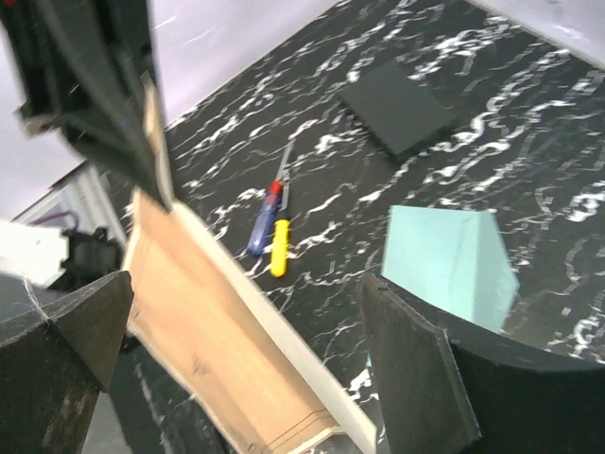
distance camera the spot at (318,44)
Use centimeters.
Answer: Around 76.6 cm.
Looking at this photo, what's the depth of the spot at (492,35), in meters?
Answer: Around 0.675 m.
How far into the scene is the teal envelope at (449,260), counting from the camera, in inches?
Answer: Around 21.0 in.
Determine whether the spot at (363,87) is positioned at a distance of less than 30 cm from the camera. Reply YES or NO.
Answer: NO.
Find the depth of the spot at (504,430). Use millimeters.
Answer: Around 65 mm.
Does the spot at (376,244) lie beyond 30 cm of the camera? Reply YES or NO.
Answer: YES.
